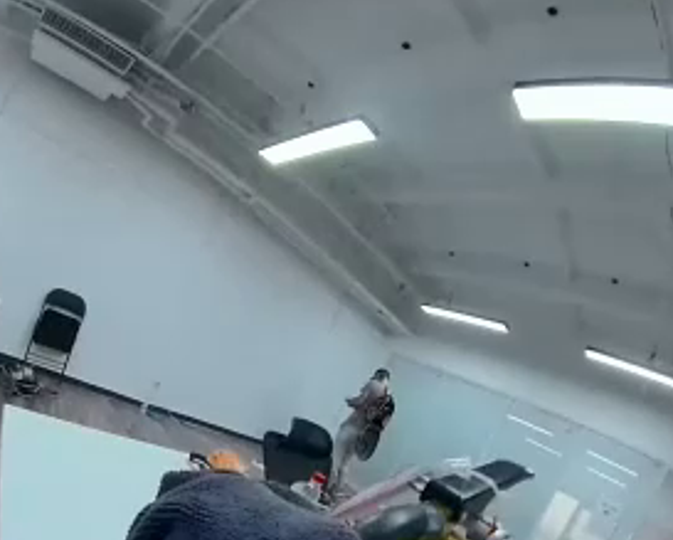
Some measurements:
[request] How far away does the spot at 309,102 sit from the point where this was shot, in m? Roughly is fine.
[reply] 3.9 metres
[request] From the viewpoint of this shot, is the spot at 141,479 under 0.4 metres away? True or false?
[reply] False
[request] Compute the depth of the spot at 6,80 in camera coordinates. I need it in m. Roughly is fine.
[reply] 2.8 metres
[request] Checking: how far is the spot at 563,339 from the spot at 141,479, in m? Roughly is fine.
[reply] 5.7 metres
